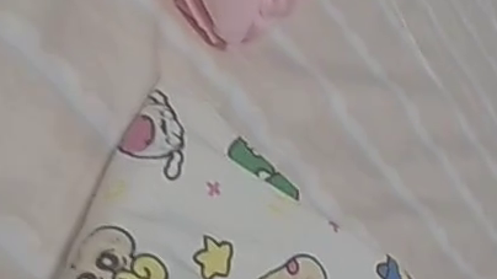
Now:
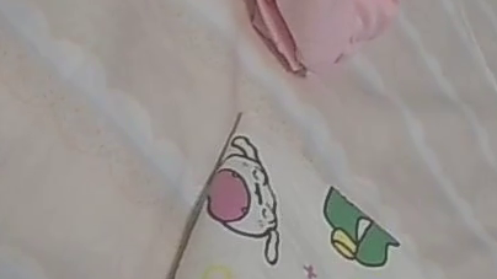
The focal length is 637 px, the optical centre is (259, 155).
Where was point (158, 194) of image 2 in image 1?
[83, 137]
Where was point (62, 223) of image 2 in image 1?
[1, 155]
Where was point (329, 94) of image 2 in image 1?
[247, 64]
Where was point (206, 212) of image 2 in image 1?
[118, 147]
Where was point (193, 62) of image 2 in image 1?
[119, 32]
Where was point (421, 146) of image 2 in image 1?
[344, 116]
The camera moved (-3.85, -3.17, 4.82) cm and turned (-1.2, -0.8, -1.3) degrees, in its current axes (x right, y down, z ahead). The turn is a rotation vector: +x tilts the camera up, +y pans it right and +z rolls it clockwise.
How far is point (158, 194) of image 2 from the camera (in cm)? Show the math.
Match in image 1: (83, 137)
Lens distortion: small
Without the rotation = (83, 137) rotated by (1.2, 0.8, 1.3) degrees = (93, 120)
Shift in y = 120 - 194 = -74 px
Pixels from centre = 120 - 155 = -35 px
Depth = (focal length · move down - pixels from centre · move ahead) / shift = (637 · (-3.17) - (-35) · 4.82) / (-74) = (-2019.29 - (-168.7)) / (-74) = -1850.59 / (-74) = 25.0 cm
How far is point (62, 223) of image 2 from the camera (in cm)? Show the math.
Match in image 1: (1, 155)
Lens distortion: too large to triangulate
Depth ≈ 21.8 cm
